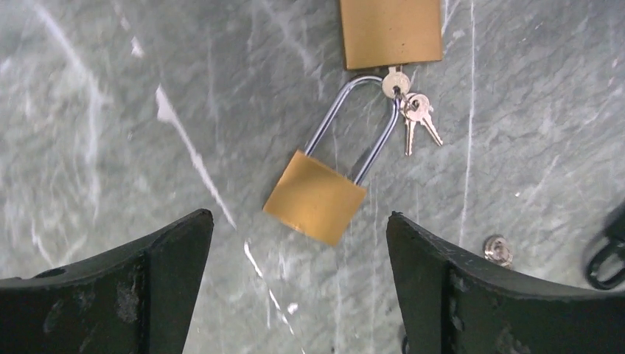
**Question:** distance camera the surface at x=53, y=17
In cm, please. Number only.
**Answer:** 17.4

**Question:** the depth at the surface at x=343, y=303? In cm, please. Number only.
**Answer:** 24.5

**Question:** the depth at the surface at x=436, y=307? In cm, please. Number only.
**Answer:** 8.9

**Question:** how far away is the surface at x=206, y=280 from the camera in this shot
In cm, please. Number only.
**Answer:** 22.0

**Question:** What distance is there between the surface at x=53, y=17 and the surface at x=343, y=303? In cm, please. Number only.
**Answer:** 26.0

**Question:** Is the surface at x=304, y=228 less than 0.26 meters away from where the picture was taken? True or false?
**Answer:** True

